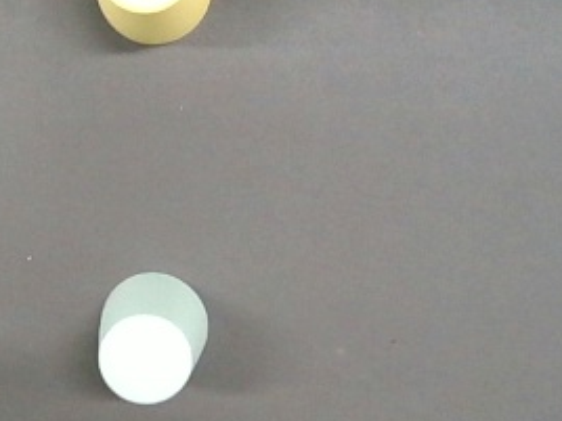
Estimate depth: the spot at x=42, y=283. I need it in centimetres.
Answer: Roughly 55.1 cm.
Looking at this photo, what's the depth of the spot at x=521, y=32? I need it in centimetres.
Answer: Roughly 56.1 cm.
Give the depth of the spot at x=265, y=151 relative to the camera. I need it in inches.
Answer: Roughly 21.8 in.
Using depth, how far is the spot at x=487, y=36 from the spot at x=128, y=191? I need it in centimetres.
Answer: Roughly 25.8 cm.
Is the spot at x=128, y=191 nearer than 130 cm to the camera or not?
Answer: Yes.
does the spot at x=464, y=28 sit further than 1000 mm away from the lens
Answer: No.
